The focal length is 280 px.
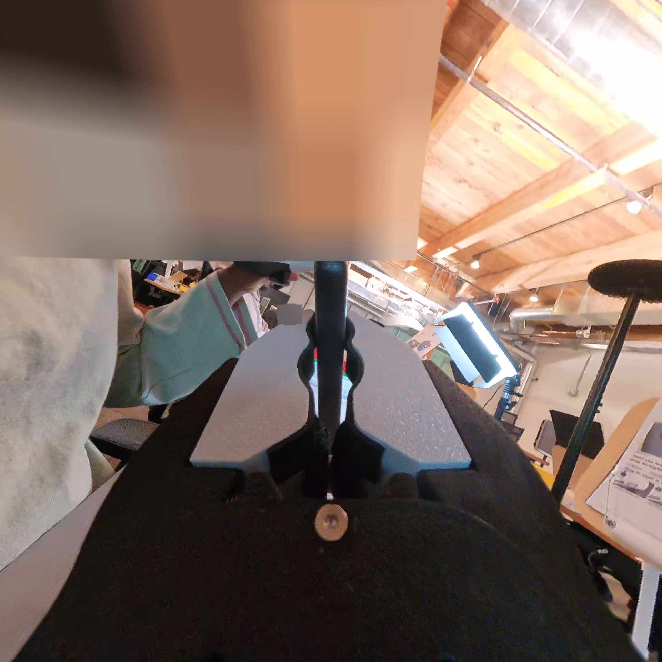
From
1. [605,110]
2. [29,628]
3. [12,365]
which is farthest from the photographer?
[605,110]

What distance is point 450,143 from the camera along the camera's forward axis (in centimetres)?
293.7

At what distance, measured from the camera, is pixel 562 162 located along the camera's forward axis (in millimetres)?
2601

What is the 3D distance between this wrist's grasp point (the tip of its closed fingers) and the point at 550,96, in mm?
3201

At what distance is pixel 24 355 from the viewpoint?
0.599 feet

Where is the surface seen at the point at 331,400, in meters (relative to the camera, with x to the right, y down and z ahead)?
(0.000, 0.031, 0.123)

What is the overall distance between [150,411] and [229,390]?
1.918ft

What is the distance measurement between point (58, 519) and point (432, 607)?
0.936 ft

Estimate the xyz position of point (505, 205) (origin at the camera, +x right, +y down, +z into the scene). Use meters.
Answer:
(2.023, -1.456, 3.218)

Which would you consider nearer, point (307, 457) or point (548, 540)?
point (548, 540)

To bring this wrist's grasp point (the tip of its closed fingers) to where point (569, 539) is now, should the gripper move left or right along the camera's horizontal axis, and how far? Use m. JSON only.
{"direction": "right", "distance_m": 0.045}

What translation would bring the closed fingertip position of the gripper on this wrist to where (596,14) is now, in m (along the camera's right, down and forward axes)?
(1.139, -1.348, 1.047)

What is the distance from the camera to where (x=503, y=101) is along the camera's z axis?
1.852 metres

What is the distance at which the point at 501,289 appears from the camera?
4.549 m

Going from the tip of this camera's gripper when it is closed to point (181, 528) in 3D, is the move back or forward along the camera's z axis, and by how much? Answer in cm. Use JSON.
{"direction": "back", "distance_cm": 9.6}

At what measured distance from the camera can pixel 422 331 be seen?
5.104 feet

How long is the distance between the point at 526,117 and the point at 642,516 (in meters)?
2.450

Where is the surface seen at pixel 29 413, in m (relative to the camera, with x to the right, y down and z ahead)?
(-0.215, 0.059, 0.198)

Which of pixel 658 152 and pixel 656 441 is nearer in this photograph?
pixel 656 441

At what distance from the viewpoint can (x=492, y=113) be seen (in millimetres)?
2475

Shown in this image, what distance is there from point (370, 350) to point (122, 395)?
414mm

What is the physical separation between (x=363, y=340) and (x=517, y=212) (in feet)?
11.972

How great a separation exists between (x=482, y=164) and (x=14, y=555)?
3893mm

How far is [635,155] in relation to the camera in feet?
6.288

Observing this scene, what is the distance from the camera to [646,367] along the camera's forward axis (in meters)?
3.871

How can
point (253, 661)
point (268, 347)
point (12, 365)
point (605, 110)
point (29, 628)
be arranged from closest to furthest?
1. point (253, 661)
2. point (268, 347)
3. point (29, 628)
4. point (12, 365)
5. point (605, 110)

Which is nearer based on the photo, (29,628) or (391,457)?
(391,457)
